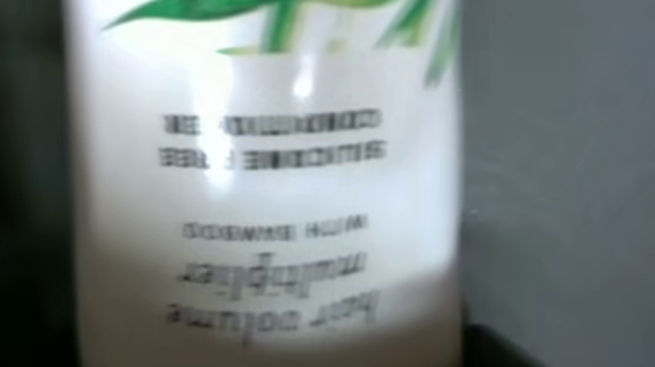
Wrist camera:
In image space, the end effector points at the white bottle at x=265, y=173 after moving up.
